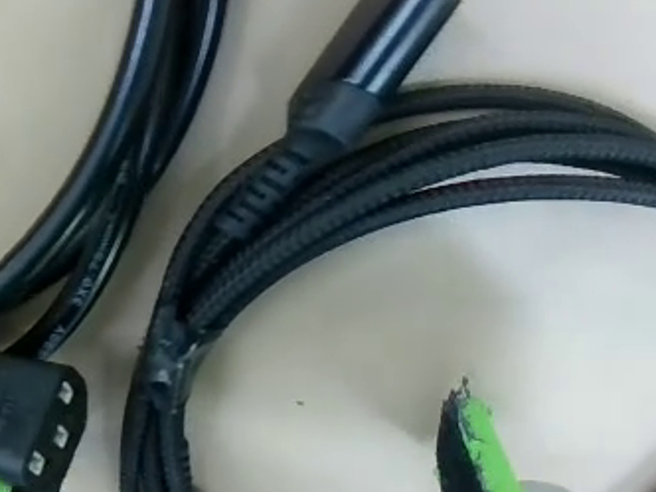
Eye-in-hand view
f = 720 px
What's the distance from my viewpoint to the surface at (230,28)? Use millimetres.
119 millimetres.
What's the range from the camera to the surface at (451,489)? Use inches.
5.5 inches.
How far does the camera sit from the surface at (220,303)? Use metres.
0.126 metres.
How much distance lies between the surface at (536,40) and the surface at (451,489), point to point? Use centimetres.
8.9 centimetres.
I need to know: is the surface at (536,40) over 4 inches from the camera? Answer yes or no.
Yes.
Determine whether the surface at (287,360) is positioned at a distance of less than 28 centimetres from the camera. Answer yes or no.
Yes.
